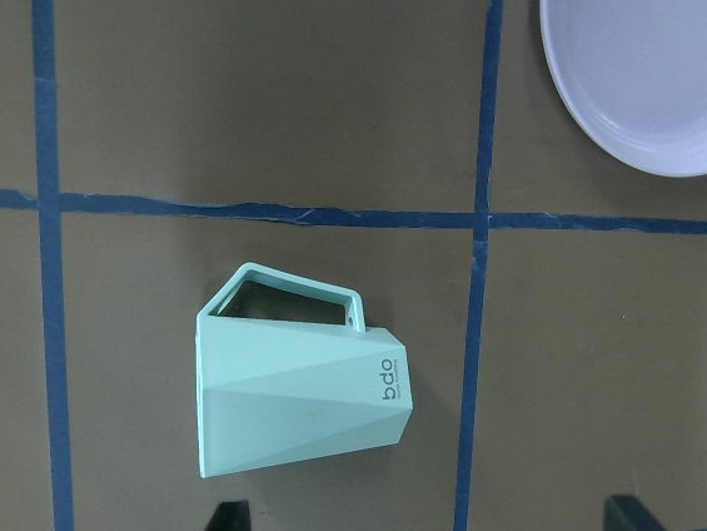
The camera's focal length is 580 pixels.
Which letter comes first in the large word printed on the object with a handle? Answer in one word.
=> O
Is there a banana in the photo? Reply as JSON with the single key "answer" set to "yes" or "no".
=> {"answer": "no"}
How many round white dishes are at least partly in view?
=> Just one
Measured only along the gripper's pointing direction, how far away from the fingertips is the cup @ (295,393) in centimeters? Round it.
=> 12
